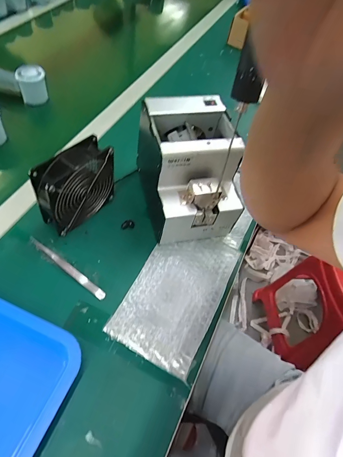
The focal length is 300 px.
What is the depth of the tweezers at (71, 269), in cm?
44.3
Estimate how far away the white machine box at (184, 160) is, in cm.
48.2
